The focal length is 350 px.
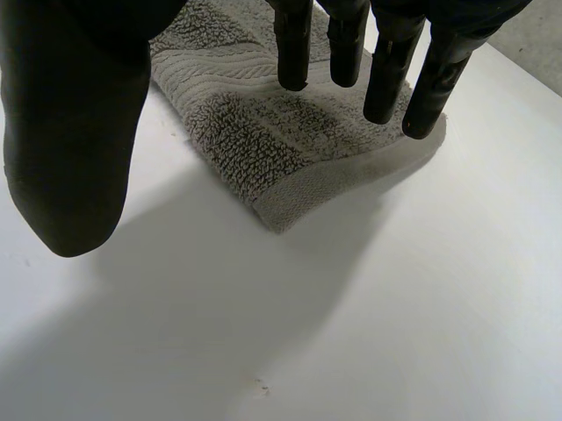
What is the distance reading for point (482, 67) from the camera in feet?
1.561

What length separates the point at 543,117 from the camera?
0.431m

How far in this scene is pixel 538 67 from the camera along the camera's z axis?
53.7cm

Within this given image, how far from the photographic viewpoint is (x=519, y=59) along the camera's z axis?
1.792 ft

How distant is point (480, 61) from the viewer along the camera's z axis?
489mm

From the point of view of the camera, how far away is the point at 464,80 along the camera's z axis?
42.1cm

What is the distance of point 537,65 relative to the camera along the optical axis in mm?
536
